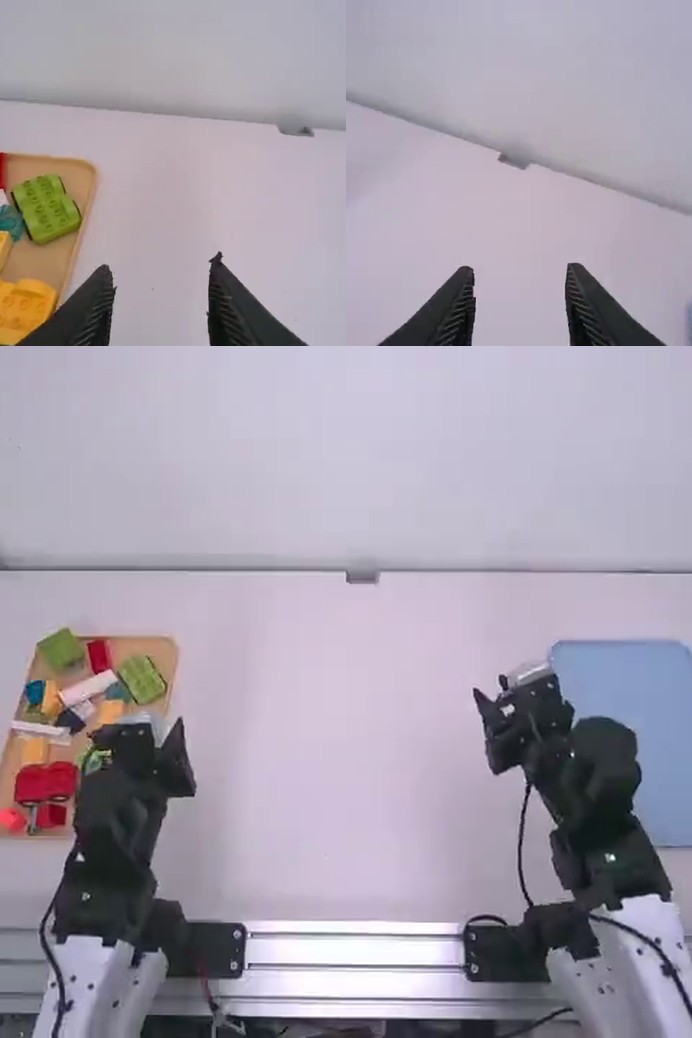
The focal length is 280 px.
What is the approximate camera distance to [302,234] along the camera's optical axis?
374 mm

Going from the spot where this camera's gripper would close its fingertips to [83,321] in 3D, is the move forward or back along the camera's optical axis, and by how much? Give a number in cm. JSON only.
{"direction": "back", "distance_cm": 3.5}

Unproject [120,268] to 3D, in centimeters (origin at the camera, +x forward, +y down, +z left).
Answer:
(31.1, 10.7, 5.9)

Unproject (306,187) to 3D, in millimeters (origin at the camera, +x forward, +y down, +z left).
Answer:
(440, 22, -205)

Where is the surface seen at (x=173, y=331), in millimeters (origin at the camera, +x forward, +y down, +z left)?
(270, 154, 0)

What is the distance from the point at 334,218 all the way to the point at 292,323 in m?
0.177

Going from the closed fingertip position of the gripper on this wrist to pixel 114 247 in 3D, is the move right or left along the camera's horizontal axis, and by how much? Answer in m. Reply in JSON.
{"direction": "left", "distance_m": 0.066}

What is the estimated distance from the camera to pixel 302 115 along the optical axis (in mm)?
580

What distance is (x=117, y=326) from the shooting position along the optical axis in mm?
267

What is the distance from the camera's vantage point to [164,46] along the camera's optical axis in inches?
19.26

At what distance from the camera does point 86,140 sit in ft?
1.527

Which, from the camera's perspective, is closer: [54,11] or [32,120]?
[54,11]

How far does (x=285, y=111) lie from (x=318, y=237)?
0.291 metres

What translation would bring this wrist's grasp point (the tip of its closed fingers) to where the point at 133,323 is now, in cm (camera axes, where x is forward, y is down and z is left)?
(17.6, 11.2, 3.5)

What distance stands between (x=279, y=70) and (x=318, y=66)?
2.59 inches

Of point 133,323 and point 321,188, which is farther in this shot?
point 321,188

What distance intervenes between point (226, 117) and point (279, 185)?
20.6 centimetres

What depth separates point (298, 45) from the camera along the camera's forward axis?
1.602 feet

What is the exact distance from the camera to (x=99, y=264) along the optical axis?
0.311 m

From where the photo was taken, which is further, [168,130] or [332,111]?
[332,111]

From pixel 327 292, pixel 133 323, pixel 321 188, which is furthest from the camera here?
pixel 321 188

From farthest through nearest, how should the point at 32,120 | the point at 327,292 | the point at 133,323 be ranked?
the point at 32,120 > the point at 327,292 > the point at 133,323

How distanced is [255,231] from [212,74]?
11.87 inches

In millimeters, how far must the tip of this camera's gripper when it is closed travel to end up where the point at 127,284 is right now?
225

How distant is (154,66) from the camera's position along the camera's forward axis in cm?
51.3

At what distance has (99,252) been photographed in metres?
0.321

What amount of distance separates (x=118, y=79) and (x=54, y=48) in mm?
122
